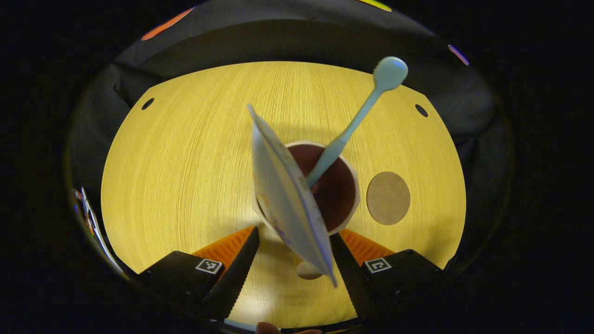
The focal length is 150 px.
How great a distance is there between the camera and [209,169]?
0.216m

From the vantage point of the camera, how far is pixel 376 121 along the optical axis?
27.5cm

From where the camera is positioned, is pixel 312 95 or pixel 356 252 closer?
pixel 356 252

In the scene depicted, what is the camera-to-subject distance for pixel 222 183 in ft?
0.693

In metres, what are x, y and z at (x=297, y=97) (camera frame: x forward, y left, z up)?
(0.277, -0.005, 0.173)

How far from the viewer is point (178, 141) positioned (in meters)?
0.229

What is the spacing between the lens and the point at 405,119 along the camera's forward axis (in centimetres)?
29.2

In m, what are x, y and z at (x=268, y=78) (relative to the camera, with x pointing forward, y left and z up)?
(0.297, 0.065, 0.259)

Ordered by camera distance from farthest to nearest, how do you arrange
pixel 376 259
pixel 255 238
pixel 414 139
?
pixel 414 139
pixel 255 238
pixel 376 259

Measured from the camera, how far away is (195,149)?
226mm

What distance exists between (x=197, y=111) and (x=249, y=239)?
12.36 inches

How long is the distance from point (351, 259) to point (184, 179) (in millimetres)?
271

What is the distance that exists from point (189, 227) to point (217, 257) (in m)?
0.161

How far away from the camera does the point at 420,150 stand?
0.264m

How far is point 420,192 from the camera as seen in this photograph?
230 millimetres

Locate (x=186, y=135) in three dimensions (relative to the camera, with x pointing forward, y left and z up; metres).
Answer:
(0.234, 0.219, 0.079)

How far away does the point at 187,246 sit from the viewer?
171 millimetres

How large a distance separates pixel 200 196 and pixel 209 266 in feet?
0.572

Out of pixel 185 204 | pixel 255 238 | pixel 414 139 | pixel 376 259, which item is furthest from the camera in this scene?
pixel 414 139

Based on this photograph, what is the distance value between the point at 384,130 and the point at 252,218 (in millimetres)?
318

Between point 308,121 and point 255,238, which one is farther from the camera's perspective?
point 308,121

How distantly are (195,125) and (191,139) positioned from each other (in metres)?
0.039

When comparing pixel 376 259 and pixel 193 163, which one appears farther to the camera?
pixel 193 163
